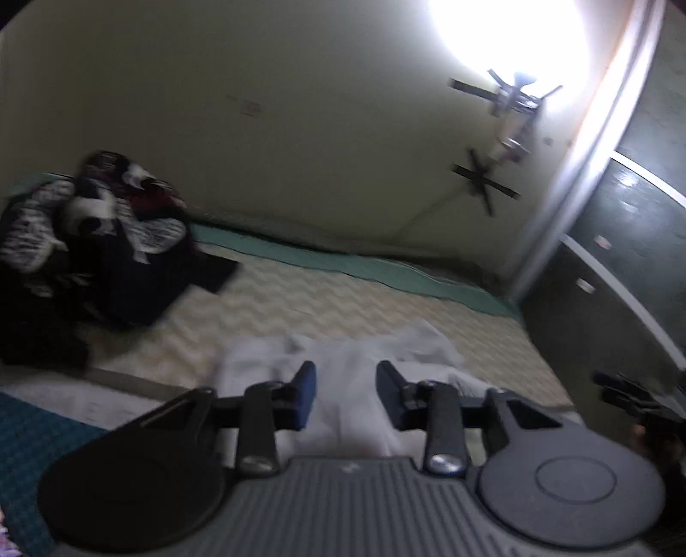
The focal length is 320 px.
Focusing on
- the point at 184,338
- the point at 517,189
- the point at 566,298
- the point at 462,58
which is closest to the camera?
the point at 184,338

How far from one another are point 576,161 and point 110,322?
3.487 ft

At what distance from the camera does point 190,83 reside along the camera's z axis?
0.439 metres

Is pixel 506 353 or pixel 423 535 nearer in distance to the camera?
pixel 423 535

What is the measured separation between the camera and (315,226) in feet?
2.364

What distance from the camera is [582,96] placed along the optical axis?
0.604 m

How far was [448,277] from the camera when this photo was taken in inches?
32.23

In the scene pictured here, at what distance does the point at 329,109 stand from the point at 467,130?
1.160 ft

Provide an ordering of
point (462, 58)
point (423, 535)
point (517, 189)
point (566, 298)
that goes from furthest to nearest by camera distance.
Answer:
point (517, 189) → point (566, 298) → point (462, 58) → point (423, 535)

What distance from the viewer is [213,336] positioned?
0.351 m

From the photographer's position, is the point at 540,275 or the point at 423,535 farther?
the point at 540,275

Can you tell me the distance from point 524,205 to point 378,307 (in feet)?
2.014

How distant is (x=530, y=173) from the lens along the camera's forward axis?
812 millimetres

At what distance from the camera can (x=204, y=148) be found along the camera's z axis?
0.534 metres

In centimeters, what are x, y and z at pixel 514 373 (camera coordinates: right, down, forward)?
(34.3, 16.5, 58.7)

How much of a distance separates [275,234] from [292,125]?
0.738ft

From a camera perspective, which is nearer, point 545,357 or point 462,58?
point 462,58

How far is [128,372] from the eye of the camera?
258mm

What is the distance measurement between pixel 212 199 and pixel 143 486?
0.655 metres

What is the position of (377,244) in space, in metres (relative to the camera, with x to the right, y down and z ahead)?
(0.074, -0.130, 0.823)

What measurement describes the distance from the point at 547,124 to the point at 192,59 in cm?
92.5

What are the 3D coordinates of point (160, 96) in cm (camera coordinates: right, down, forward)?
(-35.0, -36.6, 42.9)

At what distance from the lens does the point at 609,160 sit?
1.922 feet
